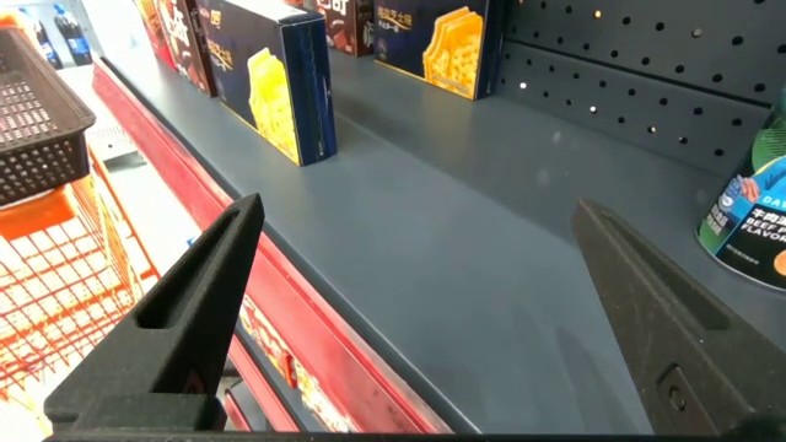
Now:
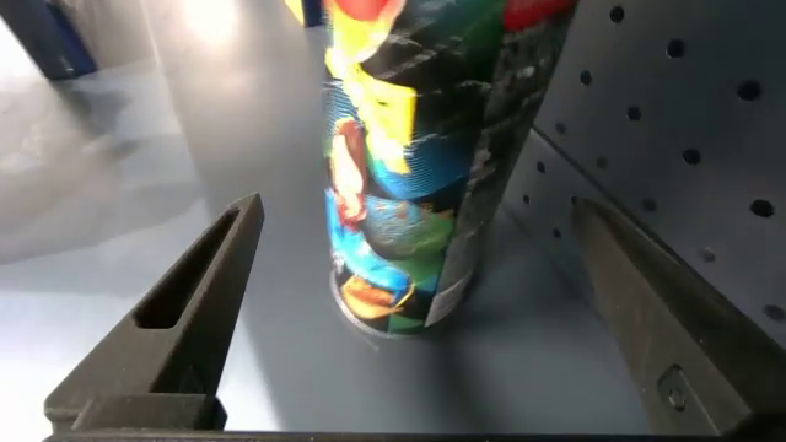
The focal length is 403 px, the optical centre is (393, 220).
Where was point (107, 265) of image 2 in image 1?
[540, 263]
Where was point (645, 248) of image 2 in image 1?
on the gripper
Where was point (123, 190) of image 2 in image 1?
[475, 212]
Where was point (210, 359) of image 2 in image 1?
on the gripper
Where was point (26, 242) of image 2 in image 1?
[453, 266]
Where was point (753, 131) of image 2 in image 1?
out of view
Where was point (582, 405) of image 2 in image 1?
out of view
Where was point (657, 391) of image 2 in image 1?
on the gripper
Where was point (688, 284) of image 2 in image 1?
on the gripper
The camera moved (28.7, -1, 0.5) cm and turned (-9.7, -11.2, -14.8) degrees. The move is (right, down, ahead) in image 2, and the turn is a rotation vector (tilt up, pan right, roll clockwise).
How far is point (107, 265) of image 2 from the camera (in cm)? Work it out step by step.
Match in image 1: (540, 263)
Lens distortion: small
Without the rotation = (540, 263) rotated by (9.7, 11.2, 14.8) degrees = (625, 246)
Shift in x = 625 - 107 = 518 px
Pixels from centre = 625 - 393 = 232 px
Depth = (focal length * move right - pixels from centre * move ahead) / shift = (403 * 28.7 - 232 * 0.5) / 518 = (11566.1 - 116) / 518 = 11450.1 / 518 = 22.1 cm
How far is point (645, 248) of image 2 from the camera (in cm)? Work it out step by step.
Match in image 1: it moves with the camera, so can't triangulate
Depth: about 9.5 cm
